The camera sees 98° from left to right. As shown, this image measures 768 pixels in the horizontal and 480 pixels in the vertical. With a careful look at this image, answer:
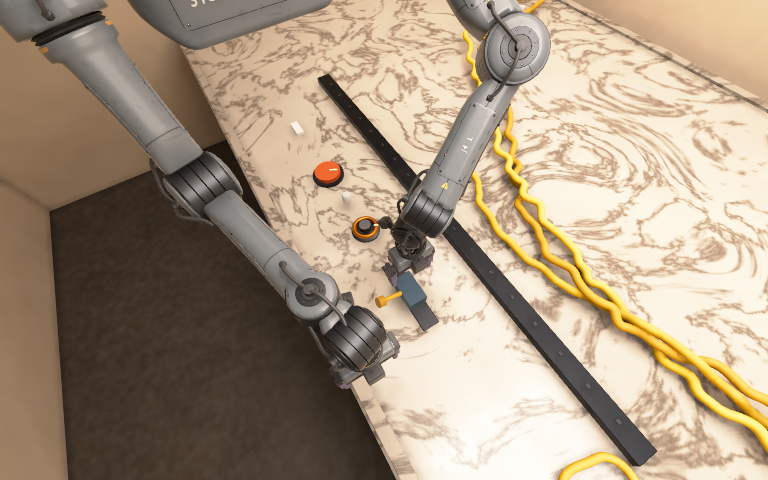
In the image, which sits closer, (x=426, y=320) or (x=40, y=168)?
(x=426, y=320)

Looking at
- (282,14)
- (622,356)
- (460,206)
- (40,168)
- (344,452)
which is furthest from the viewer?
(40,168)

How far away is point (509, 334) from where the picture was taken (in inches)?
34.11

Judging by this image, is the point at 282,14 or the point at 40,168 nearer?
the point at 282,14

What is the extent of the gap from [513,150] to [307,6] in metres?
0.854

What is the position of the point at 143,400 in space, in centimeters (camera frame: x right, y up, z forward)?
(-113.0, -75.4, 156.6)

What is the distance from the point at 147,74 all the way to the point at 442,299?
2120mm

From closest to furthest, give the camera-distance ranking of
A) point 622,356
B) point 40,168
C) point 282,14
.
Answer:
point 282,14 < point 622,356 < point 40,168

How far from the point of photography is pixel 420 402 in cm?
79.5

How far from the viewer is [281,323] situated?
172.3 centimetres

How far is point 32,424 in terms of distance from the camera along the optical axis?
1394 mm

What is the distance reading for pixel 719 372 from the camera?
0.798 m

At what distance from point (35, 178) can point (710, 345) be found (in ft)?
10.479

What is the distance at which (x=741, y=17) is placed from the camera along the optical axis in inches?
49.89

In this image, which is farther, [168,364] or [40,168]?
[40,168]

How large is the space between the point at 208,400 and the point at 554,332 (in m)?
1.522

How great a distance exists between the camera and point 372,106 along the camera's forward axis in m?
1.354

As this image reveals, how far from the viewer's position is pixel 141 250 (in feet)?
6.539

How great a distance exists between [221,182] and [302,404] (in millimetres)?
1306

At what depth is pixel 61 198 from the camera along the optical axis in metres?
2.160

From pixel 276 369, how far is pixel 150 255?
107.8cm

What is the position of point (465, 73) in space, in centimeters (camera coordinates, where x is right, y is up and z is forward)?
(35.1, 71.7, 143.6)

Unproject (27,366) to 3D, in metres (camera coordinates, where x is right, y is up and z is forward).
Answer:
(-1.606, -0.570, 1.502)
